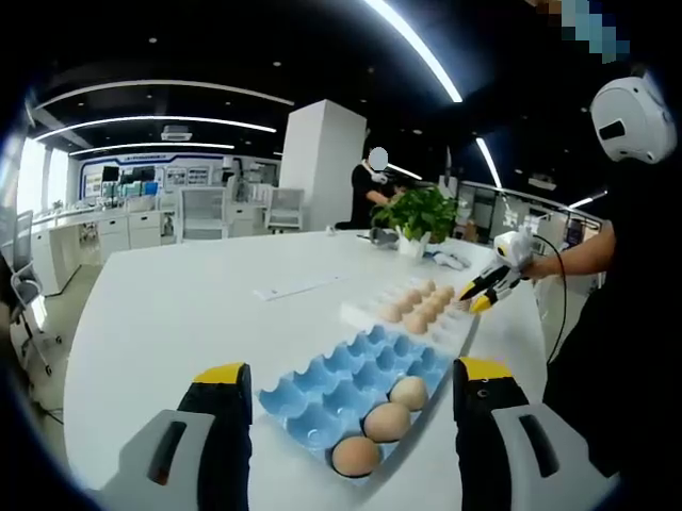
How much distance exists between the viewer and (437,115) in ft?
10.916

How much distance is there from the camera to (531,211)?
4.595m

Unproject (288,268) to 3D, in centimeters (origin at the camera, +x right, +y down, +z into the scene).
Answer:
(-18.4, 3.1, 67.4)

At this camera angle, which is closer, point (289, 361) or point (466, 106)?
point (289, 361)

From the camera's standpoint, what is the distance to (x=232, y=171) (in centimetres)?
606.3

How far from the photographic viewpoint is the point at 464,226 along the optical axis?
20.910 feet

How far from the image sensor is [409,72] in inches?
91.68

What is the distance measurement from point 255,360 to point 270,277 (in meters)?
0.328

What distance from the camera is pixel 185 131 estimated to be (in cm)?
423.0

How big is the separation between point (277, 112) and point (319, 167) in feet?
7.185

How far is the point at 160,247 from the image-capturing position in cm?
67.0

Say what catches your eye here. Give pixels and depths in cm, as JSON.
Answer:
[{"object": "white tray", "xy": [375, 306], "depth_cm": 44.4}, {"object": "potted plant", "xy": [418, 213], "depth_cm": 90.0}, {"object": "flat white strip", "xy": [295, 285], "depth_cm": 56.4}, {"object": "blue egg tray", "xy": [339, 375], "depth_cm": 24.2}, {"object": "large white table", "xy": [171, 309], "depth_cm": 34.6}]

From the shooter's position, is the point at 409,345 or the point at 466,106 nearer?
the point at 409,345

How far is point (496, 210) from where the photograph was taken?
540.4cm

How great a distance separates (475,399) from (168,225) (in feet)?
8.858

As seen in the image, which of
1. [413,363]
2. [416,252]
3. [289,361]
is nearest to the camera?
[413,363]

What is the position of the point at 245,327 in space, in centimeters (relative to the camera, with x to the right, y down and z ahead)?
(-18.2, 12.2, 35.9)

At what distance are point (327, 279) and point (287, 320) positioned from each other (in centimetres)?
24.6
